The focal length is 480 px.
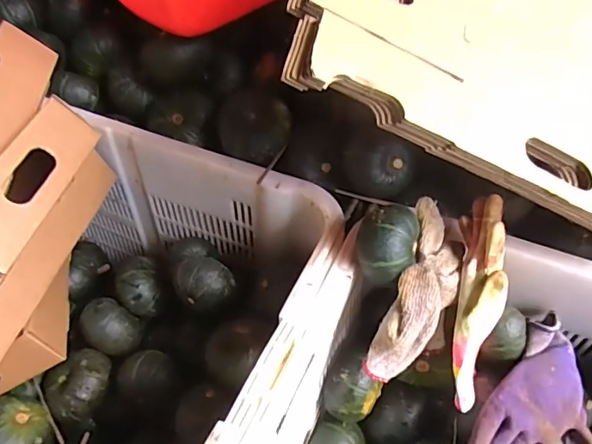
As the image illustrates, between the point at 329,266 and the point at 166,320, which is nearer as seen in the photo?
the point at 329,266

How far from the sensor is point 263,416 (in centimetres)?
41.9

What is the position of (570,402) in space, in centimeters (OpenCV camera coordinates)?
(28.2, 18.6, 49.7)

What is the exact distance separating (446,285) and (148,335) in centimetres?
42.8

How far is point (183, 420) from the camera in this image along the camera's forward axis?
0.553 meters

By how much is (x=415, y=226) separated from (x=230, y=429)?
255 mm

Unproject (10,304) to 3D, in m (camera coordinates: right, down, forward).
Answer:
(-0.321, 0.092, 0.543)

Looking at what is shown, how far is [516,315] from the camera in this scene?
51.4 cm

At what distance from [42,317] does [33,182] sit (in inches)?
7.16

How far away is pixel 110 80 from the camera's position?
69.0 cm

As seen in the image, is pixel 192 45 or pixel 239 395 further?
pixel 192 45

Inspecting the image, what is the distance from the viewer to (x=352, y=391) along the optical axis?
53.9cm

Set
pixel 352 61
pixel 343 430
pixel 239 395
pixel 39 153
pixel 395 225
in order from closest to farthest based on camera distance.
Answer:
1. pixel 352 61
2. pixel 239 395
3. pixel 395 225
4. pixel 39 153
5. pixel 343 430

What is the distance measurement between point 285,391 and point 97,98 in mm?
521

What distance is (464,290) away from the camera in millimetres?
467

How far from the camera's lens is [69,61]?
71.5 cm

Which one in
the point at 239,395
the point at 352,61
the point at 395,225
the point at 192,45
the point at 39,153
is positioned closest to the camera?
the point at 352,61

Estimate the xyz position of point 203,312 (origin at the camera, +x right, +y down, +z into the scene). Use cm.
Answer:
(-11.8, 11.5, 61.4)

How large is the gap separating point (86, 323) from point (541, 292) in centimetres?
56.5

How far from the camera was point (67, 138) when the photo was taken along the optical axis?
0.541 m

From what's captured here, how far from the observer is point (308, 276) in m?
0.497

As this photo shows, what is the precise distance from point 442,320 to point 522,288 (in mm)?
115

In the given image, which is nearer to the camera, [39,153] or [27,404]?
[39,153]
